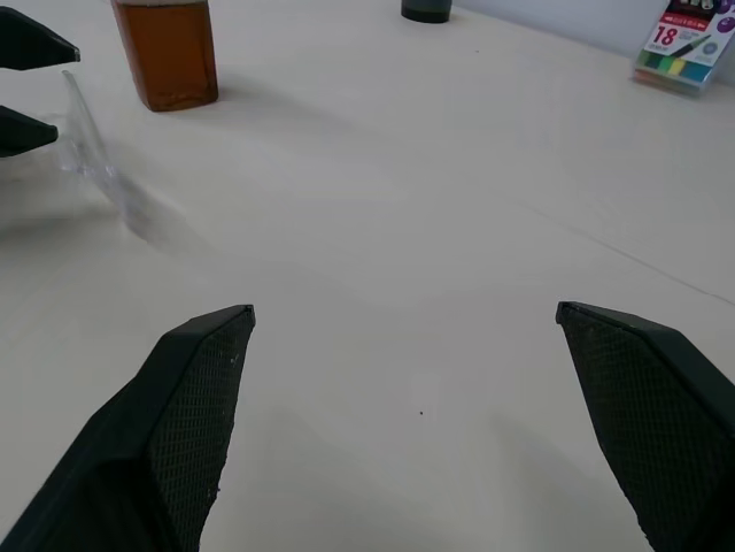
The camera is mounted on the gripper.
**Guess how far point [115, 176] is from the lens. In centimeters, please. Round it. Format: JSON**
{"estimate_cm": 26}

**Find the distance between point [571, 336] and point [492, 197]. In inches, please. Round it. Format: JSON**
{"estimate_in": 8}

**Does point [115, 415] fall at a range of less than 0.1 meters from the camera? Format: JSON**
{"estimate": true}

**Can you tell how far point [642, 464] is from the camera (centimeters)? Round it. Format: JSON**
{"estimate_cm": 7}

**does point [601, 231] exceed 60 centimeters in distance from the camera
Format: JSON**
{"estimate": false}

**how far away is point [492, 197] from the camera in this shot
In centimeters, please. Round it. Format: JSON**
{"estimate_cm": 28}

